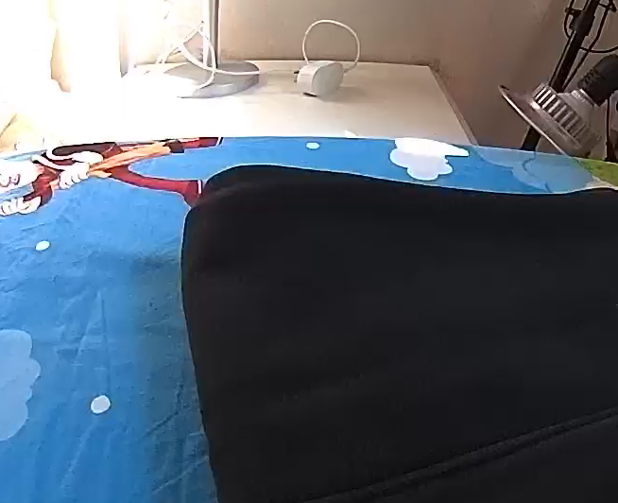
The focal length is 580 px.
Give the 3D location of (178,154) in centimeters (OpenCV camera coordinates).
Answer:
(-12.8, -9.5, 55.7)

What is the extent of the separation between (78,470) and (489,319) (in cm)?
22.9

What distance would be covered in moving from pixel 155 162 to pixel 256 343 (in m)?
0.318

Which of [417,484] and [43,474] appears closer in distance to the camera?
[417,484]

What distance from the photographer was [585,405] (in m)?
0.236

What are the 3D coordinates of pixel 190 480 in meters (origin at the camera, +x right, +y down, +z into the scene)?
(-0.063, 0.110, 0.276)

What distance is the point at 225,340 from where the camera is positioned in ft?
0.945

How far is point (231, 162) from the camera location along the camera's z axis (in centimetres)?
54.4

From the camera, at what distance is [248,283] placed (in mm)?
317

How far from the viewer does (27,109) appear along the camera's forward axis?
0.755 m

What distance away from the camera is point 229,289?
317mm

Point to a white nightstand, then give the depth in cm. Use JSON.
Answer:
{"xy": [299, 107], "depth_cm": 75.6}

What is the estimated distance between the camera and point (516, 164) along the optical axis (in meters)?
0.575

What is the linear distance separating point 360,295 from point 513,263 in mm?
95

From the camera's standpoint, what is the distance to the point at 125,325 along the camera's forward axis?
36.6 cm

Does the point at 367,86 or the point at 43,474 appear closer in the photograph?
the point at 43,474

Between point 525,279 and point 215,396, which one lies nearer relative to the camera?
point 215,396

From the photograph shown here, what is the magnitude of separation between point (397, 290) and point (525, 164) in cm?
34.2

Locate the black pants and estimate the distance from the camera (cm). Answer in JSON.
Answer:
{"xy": [450, 381], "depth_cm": 25.3}
